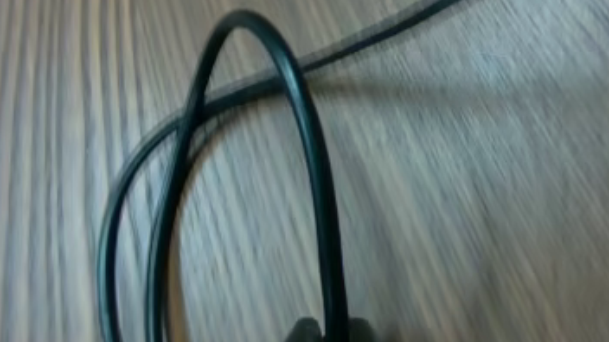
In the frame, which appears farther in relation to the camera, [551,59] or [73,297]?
[73,297]

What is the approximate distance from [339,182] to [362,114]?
1.5cm

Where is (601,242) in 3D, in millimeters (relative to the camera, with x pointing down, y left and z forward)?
(12, -49, 90)

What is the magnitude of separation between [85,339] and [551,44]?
0.378 feet

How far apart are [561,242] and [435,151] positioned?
2.8cm

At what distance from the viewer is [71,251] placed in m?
0.14

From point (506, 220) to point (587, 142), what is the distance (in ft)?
0.07

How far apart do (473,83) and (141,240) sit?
8.0cm

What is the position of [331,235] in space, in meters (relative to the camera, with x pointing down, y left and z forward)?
(0.012, -0.005, 0.104)

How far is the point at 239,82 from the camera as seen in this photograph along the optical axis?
13.1 cm

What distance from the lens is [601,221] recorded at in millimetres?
91

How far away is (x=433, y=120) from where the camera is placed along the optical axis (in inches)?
4.26

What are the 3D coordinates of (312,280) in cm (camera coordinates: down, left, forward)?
(2.1, -0.2, 10.9)

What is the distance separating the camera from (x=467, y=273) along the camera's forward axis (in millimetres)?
97

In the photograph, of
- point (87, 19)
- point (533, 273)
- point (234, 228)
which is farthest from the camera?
point (87, 19)

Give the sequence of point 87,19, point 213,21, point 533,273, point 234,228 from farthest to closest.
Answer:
point 87,19 > point 213,21 > point 234,228 > point 533,273

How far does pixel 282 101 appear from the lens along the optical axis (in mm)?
125

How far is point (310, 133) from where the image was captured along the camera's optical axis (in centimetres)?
10.9

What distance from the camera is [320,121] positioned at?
119 mm

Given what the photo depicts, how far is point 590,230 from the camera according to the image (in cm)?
9.1

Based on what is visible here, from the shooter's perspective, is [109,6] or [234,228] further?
[109,6]

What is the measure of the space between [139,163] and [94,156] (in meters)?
0.02

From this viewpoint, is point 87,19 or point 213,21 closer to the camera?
point 213,21
